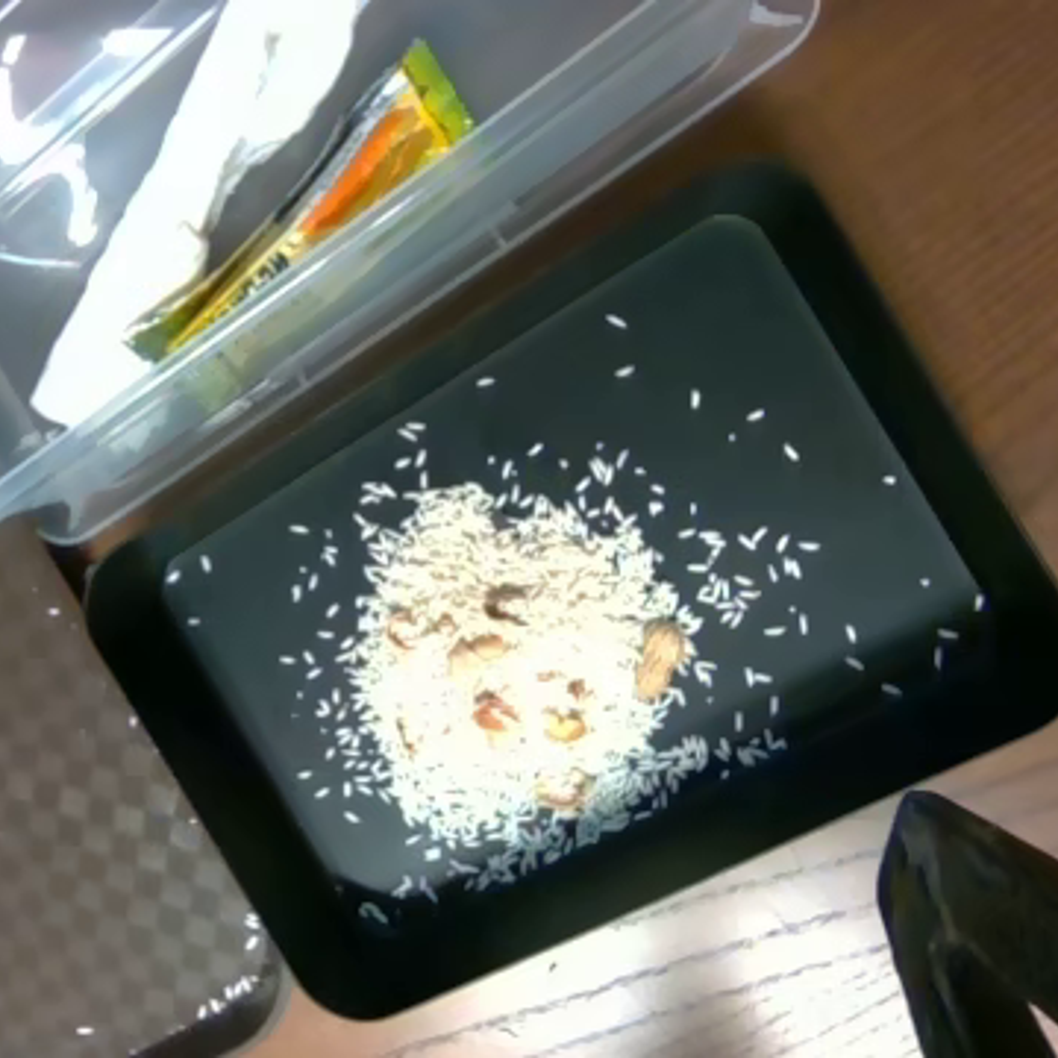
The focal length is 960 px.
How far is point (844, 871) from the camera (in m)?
0.32
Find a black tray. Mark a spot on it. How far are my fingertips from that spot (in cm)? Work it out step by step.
Where the fingertips would meet: pixel (398, 875), depth ≈ 9.5 cm
Black tray: pixel (718, 298), depth ≈ 30.6 cm
Forward = object depth − fingertip depth = 30.6 − 9.5 = 21.1 cm
Right of the fingertips ≈ 10.3 cm
Down from the fingertips ≈ -10.8 cm
Total distance = √(forward² + right² + down²) = √(21.1² + 10.3² + (-10.8)²) = 25.8 cm
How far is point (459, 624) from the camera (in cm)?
33.8
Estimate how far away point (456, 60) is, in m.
0.31
